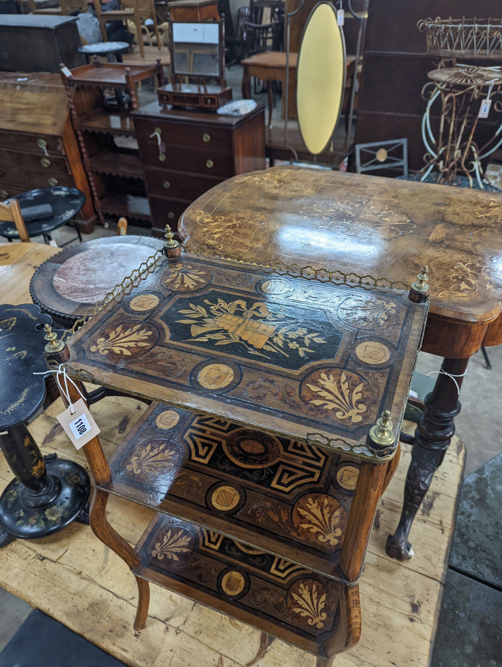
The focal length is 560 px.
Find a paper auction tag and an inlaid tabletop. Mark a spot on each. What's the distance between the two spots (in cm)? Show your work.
Paper auction tag: at (79, 424), depth ≈ 60.3 cm
Inlaid tabletop: at (257, 349), depth ≈ 60.6 cm
Offset across the image ≈ 20.9 cm
Depth offset = 60.6 - 60.3 = 0.3 cm
Total distance = √(offset across the image² + depth offset²) = √(20.9² + 0.3²) = 20.9 cm
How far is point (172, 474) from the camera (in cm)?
73.8
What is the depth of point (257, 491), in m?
0.717
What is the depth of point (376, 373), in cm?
56.9
